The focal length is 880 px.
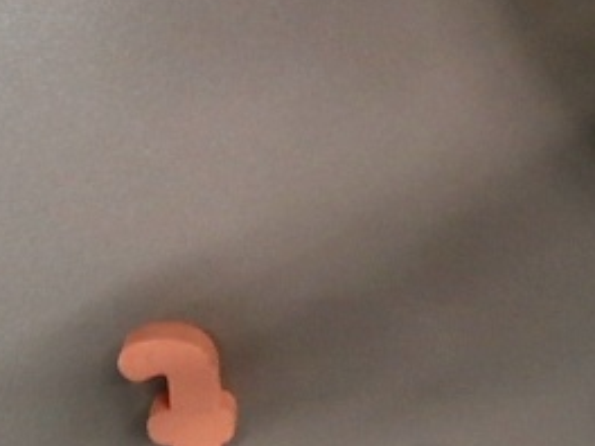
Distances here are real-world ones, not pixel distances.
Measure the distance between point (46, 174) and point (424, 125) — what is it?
0.228 feet

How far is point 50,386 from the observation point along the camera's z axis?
0.17 meters

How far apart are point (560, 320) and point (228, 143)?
0.240 ft

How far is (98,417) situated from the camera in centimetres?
17.6

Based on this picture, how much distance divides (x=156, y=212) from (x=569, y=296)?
81mm

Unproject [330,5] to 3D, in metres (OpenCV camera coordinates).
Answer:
(0.006, -0.038, 0.151)

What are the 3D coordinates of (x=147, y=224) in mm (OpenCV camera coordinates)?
(-28, 0, 164)

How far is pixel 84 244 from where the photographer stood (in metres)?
0.17

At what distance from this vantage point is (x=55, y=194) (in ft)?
0.53

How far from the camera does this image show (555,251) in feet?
0.54

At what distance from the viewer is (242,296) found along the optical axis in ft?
0.55

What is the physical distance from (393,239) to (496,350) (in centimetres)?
3.1

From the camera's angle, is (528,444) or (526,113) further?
(528,444)

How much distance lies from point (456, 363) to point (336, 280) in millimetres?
30

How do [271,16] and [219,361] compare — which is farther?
[219,361]

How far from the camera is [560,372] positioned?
0.17 meters

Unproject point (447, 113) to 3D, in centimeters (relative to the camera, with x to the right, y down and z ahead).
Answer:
(2.7, -2.0, 15.7)

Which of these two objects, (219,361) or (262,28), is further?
(219,361)

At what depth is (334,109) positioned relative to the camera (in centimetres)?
15.7

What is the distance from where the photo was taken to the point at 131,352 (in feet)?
0.55
